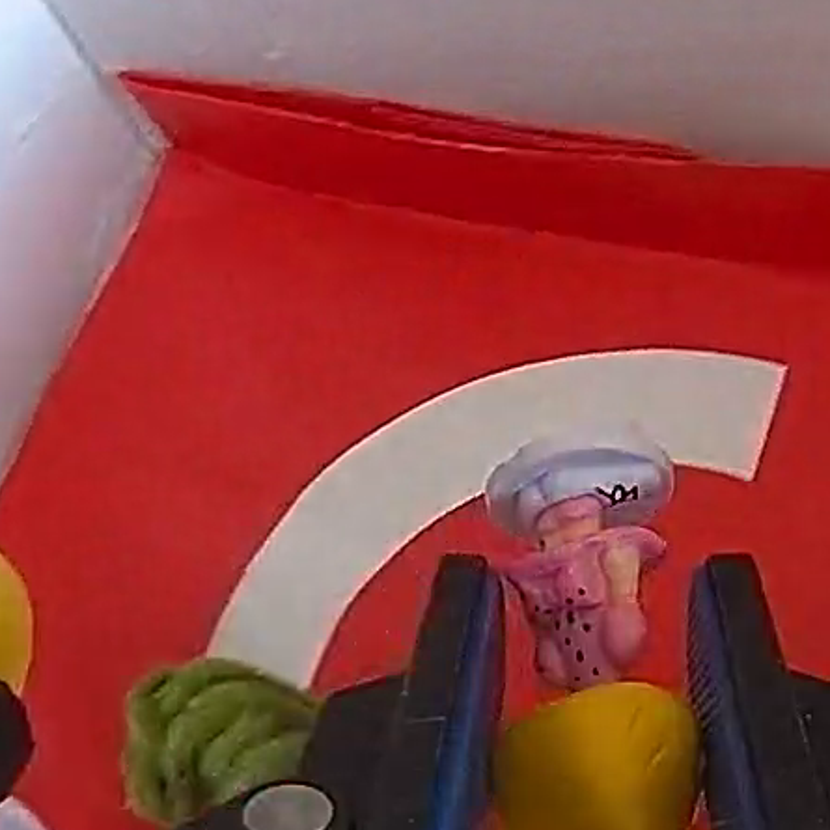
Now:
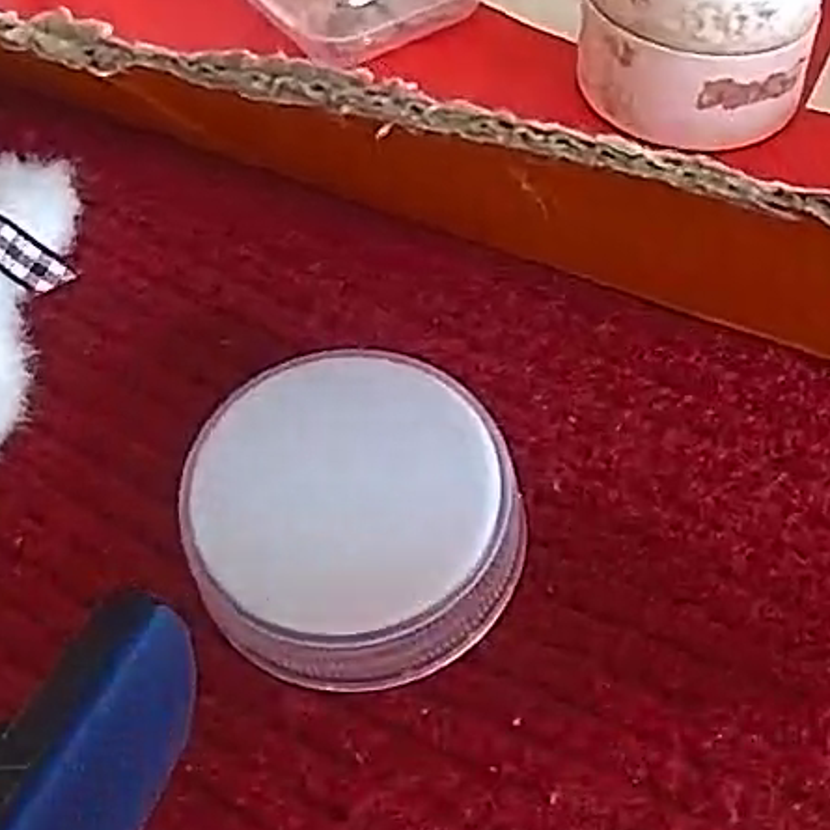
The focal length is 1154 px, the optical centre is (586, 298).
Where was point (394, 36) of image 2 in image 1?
out of view
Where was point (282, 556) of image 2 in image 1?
out of view
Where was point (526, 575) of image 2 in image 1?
out of view
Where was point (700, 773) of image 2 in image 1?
out of view
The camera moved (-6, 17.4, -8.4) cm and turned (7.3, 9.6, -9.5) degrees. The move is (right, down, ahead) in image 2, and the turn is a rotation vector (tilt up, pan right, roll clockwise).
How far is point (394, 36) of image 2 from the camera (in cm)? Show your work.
Match in image 1: out of view, so can't triangulate
Depth ≈ 17.5 cm
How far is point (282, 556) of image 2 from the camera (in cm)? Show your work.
Match in image 1: out of view, so can't triangulate
Depth ≈ 11.9 cm
